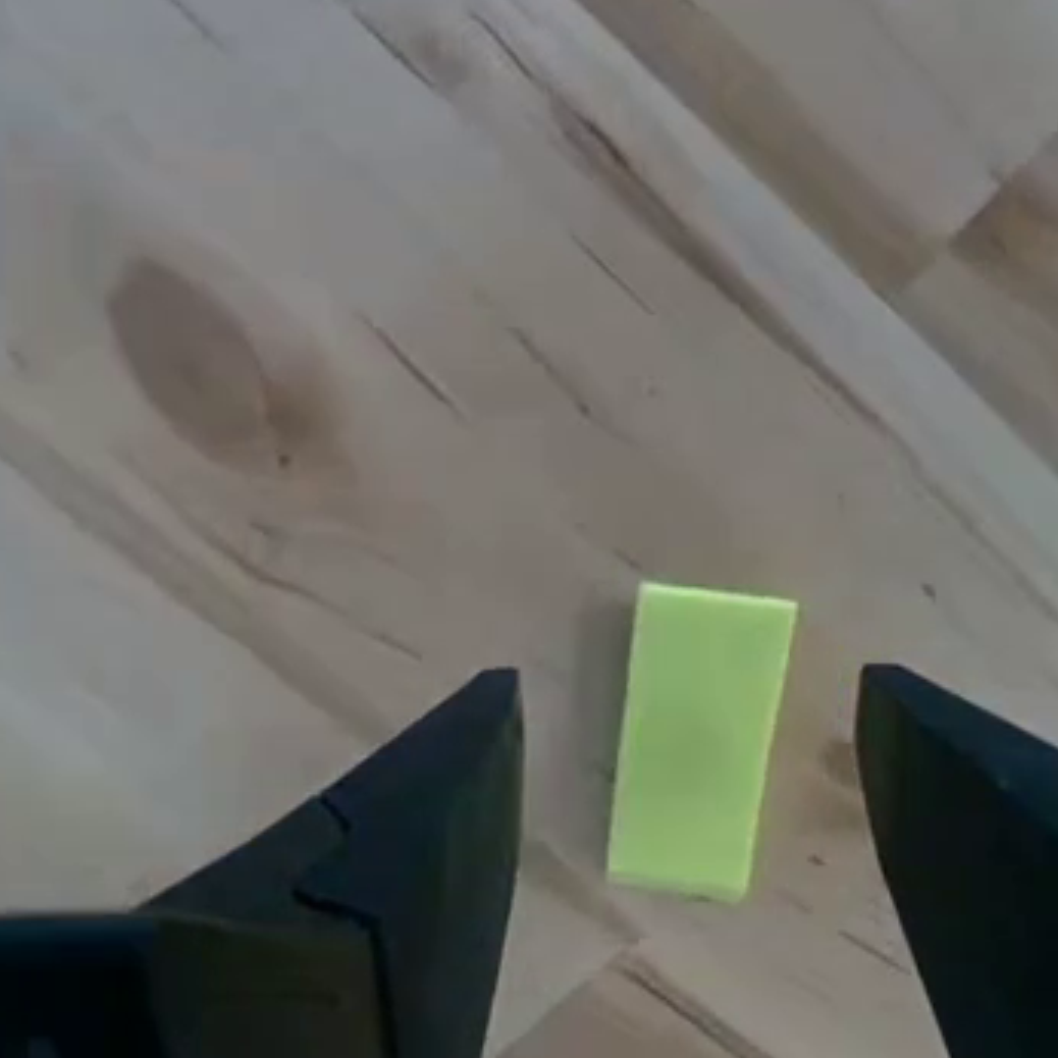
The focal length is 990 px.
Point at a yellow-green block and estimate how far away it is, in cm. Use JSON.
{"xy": [707, 735], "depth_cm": 13.3}
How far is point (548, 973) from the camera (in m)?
0.151
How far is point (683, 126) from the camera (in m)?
0.112
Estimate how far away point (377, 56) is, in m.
0.112
